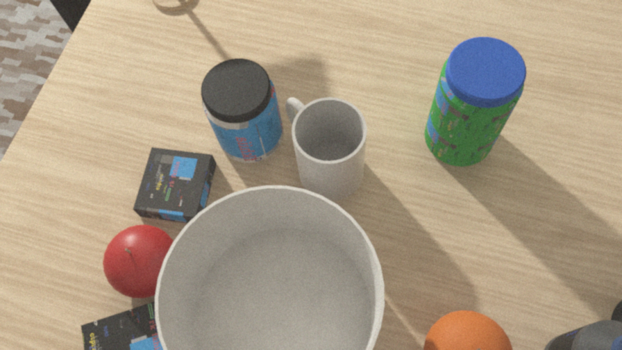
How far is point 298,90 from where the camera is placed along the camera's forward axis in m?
0.690

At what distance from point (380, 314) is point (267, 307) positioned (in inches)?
6.25

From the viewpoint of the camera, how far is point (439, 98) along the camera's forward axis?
0.555 metres

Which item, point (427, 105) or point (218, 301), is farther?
point (427, 105)

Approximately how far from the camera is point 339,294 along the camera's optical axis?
58.1 centimetres

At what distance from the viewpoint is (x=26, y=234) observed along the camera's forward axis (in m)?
0.633

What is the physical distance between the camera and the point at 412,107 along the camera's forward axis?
67.1 cm

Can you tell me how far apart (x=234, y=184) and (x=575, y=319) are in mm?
395

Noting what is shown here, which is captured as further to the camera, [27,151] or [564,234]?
[27,151]

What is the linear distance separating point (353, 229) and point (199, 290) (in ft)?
0.639

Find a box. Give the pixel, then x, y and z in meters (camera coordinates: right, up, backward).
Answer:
(175, 185), at (-0.153, -0.011, -0.618)

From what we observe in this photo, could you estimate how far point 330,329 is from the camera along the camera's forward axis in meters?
0.567

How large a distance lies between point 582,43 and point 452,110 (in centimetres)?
27.7

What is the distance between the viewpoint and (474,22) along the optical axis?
717 mm

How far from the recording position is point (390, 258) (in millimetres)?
598

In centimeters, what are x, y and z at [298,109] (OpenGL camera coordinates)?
(-1.4, 6.9, -57.8)

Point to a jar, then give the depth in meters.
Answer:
(242, 110), 0.556 meters

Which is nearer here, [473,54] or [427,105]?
[473,54]

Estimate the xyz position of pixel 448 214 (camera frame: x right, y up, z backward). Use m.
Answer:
(0.154, -0.044, -0.614)

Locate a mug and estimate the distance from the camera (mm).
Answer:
[328,141], 649 mm
